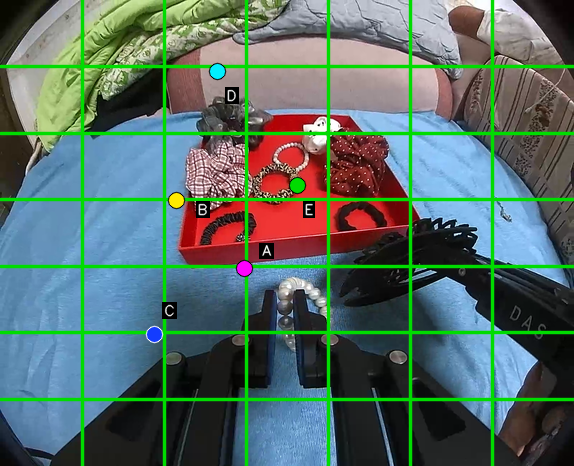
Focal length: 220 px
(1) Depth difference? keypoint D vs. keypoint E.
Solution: 105mm
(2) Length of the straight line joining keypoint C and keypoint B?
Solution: 160mm
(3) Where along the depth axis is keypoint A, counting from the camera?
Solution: 202mm
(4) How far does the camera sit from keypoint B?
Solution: 247mm
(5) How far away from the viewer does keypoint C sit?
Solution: 159mm
